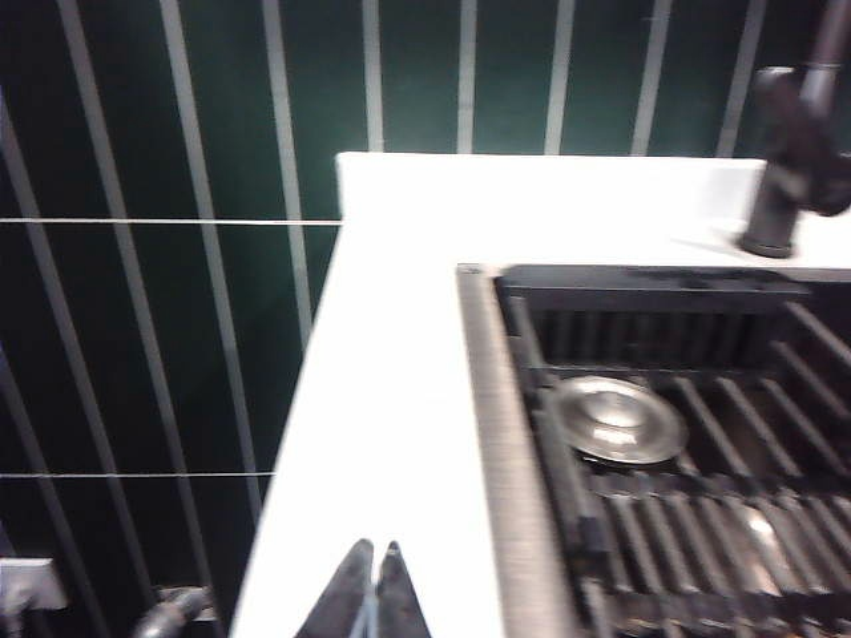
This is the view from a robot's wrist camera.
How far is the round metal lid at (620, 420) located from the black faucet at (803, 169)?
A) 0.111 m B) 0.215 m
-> B
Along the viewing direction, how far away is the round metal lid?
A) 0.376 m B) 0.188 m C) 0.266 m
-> A
